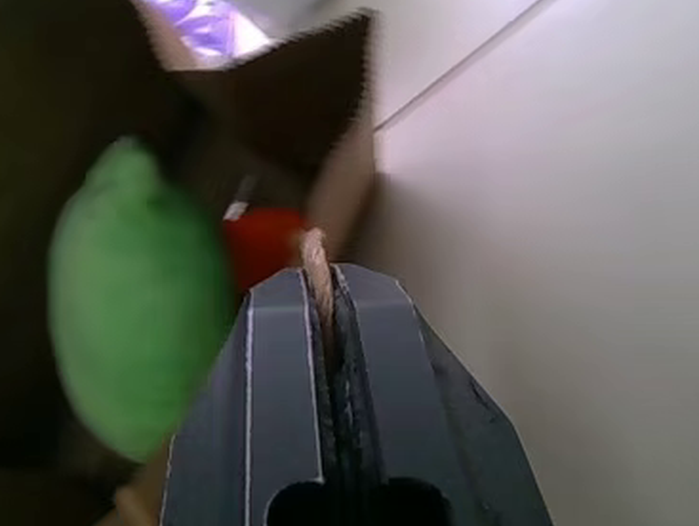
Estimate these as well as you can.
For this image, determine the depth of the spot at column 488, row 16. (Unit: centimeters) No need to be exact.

About 30 cm

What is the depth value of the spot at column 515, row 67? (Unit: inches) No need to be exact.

About 11 in

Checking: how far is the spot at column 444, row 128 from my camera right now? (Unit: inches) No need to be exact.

About 11 in

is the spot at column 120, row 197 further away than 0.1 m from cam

Yes

